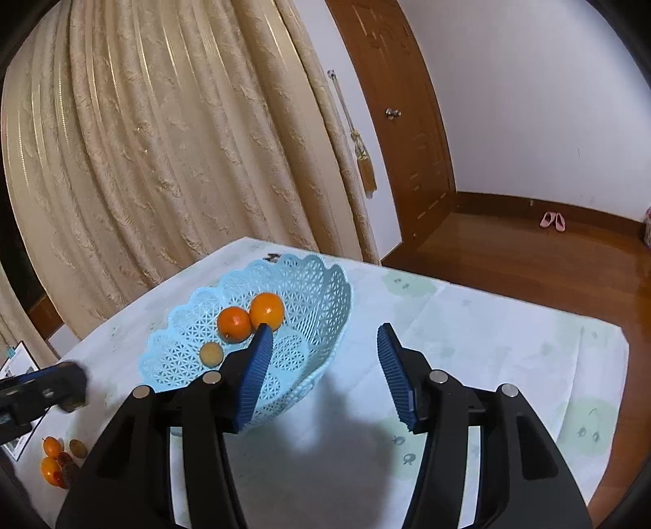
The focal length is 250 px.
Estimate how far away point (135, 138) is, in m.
0.510
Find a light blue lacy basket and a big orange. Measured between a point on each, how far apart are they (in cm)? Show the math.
Light blue lacy basket: at (315, 292), depth ≈ 25.0 cm
Big orange: at (267, 309), depth ≈ 24.6 cm
Offset across the image ≈ 5.1 cm
Depth offset = 25.0 − 24.6 = 0.4 cm
Distance = √(offset across the image² + depth offset²) = √(5.1² + 0.4²) = 5.1 cm
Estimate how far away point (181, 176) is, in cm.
67.8
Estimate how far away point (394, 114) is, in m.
1.303
